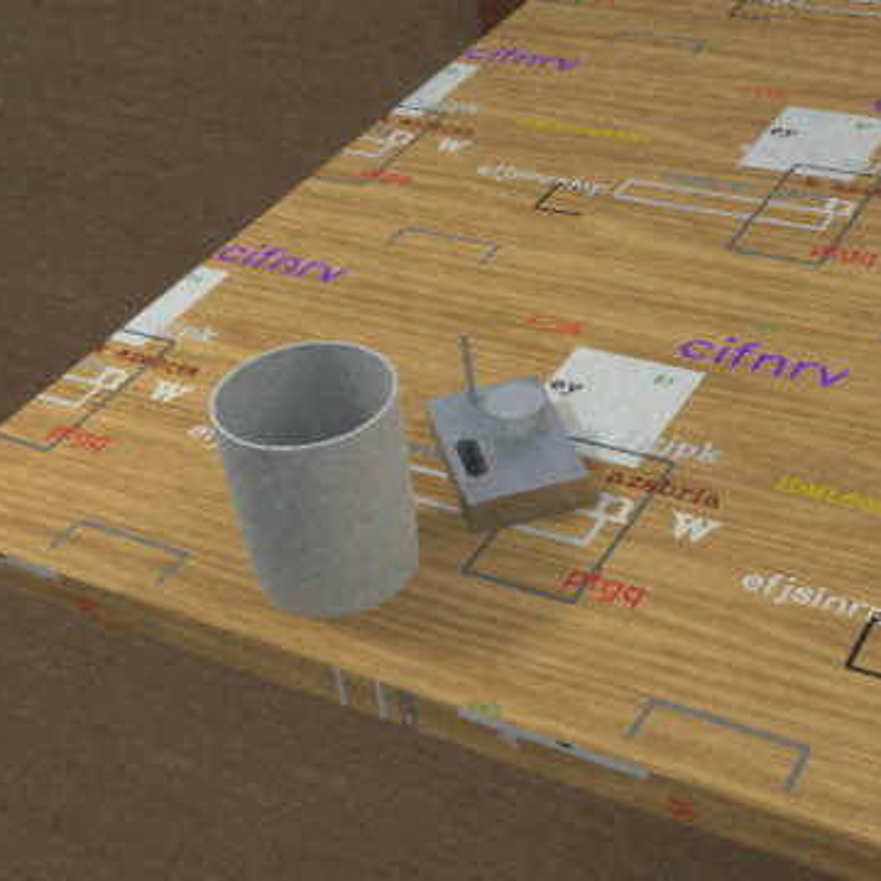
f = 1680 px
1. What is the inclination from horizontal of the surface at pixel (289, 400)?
Roughly 89 deg.
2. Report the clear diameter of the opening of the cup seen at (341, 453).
Roughly 8.7 centimeters.
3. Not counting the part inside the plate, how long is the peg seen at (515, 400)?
Roughly 1.3 centimeters.
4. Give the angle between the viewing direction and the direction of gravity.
Roughly 54 deg.
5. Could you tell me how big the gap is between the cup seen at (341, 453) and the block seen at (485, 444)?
Roughly 2.7 centimeters.
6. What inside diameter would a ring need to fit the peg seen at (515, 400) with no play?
Roughly 3.3 centimeters.
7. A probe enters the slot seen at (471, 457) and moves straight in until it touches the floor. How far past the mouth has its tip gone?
Roughly 1.7 centimeters.
